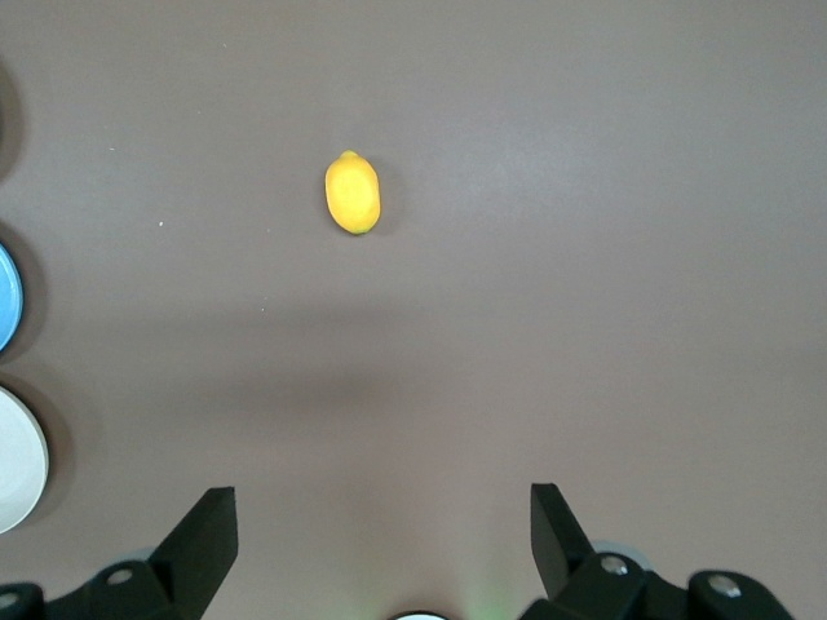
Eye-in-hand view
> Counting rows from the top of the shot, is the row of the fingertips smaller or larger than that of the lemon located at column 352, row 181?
Larger
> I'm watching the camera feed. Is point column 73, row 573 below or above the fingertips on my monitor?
Below
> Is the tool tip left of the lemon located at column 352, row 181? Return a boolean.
False
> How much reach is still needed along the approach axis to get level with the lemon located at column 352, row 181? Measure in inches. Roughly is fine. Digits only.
16
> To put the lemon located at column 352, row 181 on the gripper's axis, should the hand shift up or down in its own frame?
up
